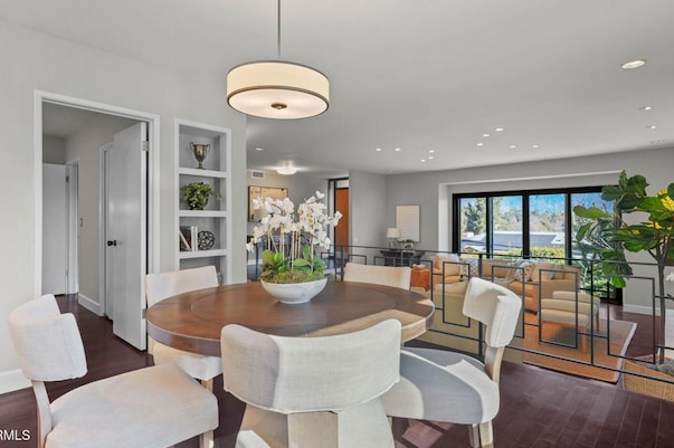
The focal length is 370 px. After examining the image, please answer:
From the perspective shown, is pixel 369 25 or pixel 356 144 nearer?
pixel 369 25

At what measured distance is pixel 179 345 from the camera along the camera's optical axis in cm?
128

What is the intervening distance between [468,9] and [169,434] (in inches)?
103

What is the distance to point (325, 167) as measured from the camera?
8493 mm

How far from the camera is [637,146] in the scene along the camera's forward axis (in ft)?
19.3

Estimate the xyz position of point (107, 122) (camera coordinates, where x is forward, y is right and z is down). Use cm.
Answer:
(426, -265, -118)

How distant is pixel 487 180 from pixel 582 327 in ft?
14.0

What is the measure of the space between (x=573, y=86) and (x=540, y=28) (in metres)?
1.30

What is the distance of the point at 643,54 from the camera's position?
273cm

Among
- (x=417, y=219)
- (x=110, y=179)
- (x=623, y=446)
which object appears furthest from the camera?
(x=417, y=219)

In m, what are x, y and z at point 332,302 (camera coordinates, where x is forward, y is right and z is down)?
(1.80, -0.02, 0.38)

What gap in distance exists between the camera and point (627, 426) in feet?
6.83

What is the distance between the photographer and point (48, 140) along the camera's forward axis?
17.8 feet

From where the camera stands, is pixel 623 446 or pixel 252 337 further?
pixel 623 446

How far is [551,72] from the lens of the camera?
3075 millimetres

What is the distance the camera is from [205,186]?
11.6 feet

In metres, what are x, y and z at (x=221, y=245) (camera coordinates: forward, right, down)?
(3.66, -1.14, 0.21)

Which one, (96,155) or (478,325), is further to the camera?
(96,155)

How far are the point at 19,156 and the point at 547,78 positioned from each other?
417 cm

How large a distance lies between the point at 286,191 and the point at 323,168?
5.66 ft

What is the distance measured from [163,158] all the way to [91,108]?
63 cm

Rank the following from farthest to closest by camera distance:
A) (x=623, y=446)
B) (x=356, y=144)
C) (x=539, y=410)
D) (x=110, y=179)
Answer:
1. (x=356, y=144)
2. (x=110, y=179)
3. (x=539, y=410)
4. (x=623, y=446)

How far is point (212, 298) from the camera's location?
6.11 ft
